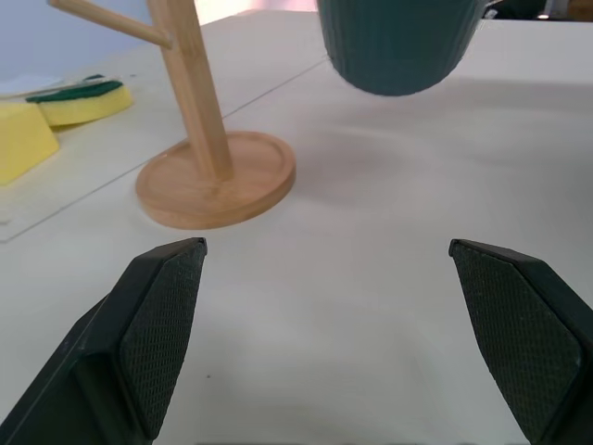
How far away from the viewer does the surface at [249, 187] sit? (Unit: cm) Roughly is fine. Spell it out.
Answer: Twenty-six centimetres
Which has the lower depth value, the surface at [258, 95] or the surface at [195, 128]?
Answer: The surface at [195, 128]
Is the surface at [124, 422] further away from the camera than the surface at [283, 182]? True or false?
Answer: False
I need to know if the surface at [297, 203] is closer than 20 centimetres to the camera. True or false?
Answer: False
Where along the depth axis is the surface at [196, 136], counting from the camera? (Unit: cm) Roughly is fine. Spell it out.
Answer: Twenty-five centimetres
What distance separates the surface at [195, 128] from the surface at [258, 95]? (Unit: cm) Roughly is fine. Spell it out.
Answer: Twenty centimetres
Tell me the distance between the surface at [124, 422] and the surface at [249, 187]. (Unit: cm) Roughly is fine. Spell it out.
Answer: Twenty-one centimetres
